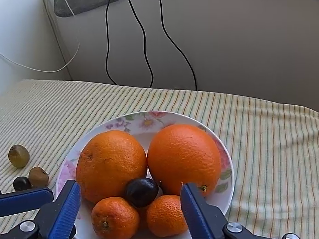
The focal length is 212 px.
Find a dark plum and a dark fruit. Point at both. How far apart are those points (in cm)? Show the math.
Dark plum: at (141, 191), depth ≈ 16.2 cm
Dark fruit: at (22, 184), depth ≈ 23.9 cm
Offset across the image ≈ 14.6 cm
Depth offset = 23.9 - 16.2 = 7.7 cm
Total distance = √(offset across the image² + depth offset²) = √(14.6² + 7.7²) = 16.5 cm
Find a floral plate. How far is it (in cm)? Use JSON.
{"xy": [227, 189], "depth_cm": 17.1}
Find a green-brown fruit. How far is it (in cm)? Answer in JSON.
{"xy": [19, 156], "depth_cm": 27.6}
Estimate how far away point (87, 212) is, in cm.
19.5
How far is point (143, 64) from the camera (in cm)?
50.9
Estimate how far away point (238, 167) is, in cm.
21.7
